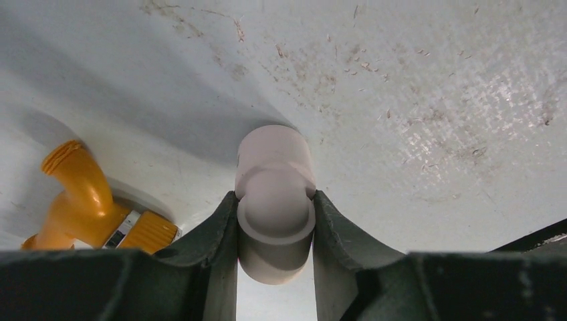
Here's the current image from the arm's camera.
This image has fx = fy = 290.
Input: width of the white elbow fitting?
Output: ~0.030 m.
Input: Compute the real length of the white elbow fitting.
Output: ~0.073 m.
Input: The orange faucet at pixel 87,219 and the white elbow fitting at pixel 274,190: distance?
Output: ~0.110 m.
